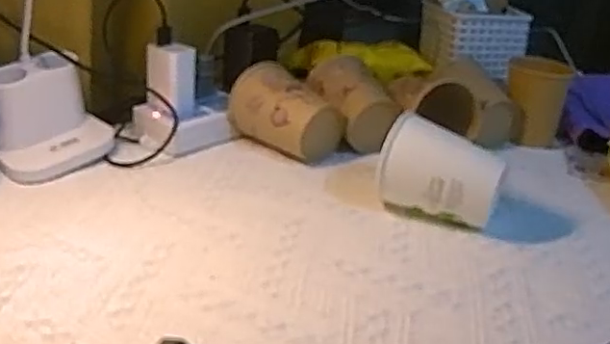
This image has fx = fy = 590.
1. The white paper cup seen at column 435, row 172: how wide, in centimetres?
Probably around 5.9 cm.
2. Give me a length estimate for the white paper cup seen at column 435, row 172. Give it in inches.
3.4 in, roughly.
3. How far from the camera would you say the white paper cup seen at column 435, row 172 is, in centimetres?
40.7 cm from the camera.
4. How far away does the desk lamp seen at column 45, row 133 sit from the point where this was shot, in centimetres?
About 43.8 cm.
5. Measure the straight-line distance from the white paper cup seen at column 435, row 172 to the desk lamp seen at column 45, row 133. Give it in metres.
About 0.326 m.
